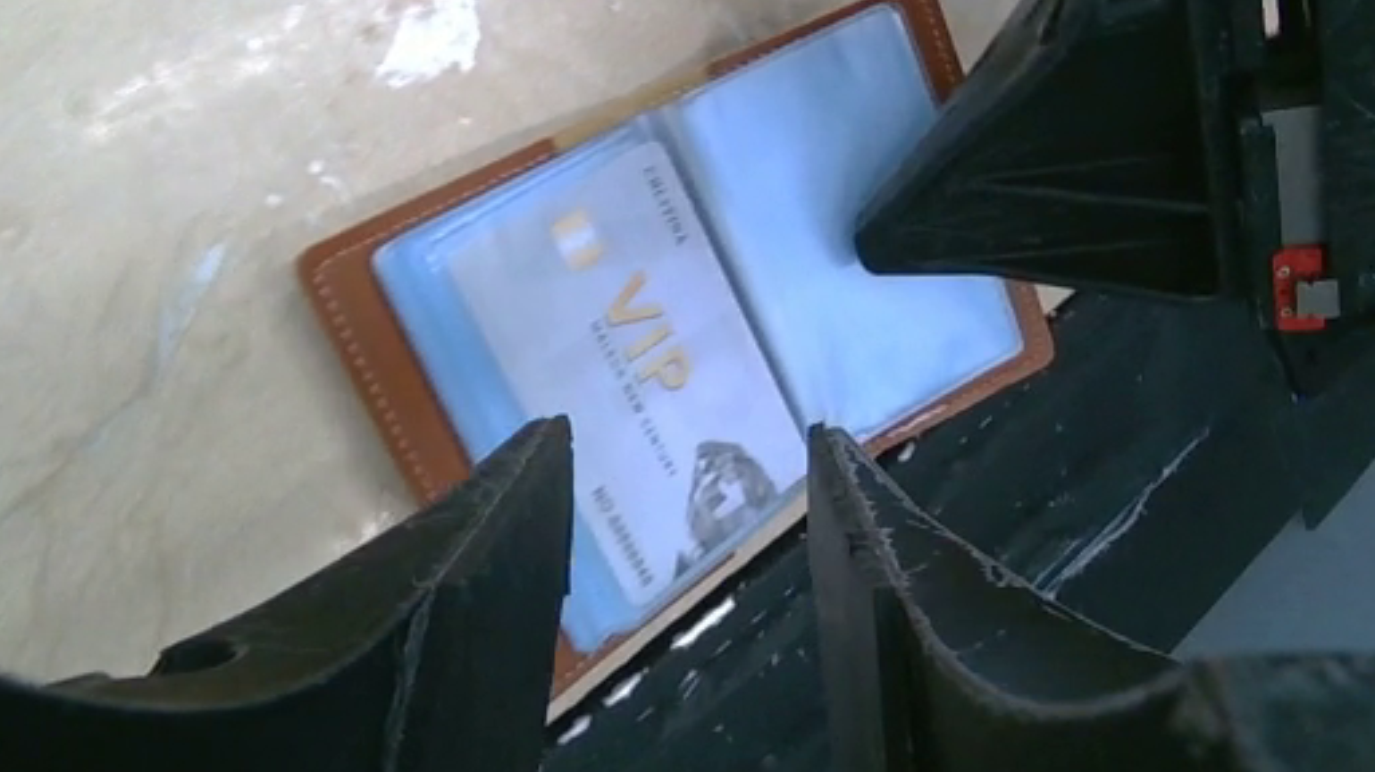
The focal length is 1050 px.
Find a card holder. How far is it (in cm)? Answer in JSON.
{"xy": [775, 138], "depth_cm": 23.1}
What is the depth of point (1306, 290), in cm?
17.7
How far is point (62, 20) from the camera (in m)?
0.181
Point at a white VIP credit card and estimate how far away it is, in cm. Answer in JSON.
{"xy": [599, 293], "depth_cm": 21.8}
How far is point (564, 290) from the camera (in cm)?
21.5
